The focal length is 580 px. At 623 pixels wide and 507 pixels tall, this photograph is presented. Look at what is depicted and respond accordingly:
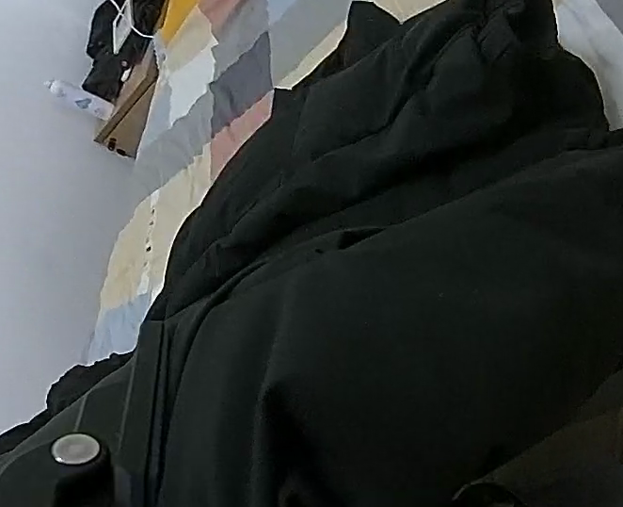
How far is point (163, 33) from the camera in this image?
1.287 metres

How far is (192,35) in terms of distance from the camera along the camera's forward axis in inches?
45.41

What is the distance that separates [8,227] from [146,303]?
0.779m

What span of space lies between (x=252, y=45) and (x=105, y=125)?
0.836 meters

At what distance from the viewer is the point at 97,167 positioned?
1.664 m

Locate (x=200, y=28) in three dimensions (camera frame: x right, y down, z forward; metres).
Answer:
(-0.222, -0.469, 1.130)

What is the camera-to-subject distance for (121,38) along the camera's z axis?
61.53 inches

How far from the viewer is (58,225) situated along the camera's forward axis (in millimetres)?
1536

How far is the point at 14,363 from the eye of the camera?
53.55 inches

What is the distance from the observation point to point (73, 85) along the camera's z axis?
1522mm

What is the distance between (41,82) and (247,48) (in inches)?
38.82

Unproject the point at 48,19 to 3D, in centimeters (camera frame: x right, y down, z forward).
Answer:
(-86.0, -78.0, 167.0)

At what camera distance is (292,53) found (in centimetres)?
82.2

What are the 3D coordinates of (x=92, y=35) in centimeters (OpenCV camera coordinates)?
(-71.2, -72.4, 172.4)

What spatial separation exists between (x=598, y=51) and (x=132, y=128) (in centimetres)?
145.0

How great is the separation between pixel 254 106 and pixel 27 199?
0.945m

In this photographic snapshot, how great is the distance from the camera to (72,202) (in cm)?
158.3
